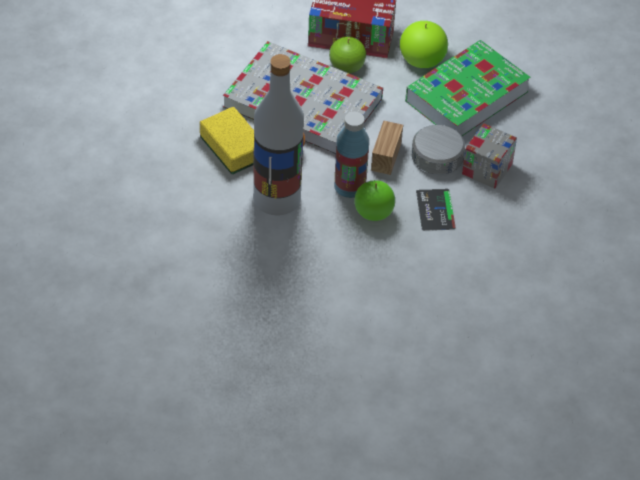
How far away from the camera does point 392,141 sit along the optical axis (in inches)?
127.29

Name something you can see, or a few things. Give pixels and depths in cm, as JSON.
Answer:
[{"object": "block", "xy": [386, 147], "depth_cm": 322.4}, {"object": "book", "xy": [312, 91], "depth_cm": 332.2}]

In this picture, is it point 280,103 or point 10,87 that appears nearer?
point 280,103

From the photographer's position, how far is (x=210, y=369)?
9.767ft

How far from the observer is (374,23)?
3.36 m

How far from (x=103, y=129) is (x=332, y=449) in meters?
0.72

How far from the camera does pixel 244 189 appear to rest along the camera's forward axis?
10.538 feet

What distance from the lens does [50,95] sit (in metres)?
3.33

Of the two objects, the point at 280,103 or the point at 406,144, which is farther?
the point at 406,144

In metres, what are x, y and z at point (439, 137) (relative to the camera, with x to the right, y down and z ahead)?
(0.193, -0.165, 3.252)

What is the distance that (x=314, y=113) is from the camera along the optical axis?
328.9 cm

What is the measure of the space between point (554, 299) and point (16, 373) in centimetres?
82.0

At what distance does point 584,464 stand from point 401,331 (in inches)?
13.68

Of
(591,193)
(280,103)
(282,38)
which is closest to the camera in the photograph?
(280,103)

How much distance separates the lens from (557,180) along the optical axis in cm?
324.7

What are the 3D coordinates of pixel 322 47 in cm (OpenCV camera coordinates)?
(0.4, -32.7, 342.4)

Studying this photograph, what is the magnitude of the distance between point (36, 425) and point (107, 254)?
334mm

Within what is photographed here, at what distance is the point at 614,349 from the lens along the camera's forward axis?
3.03 metres
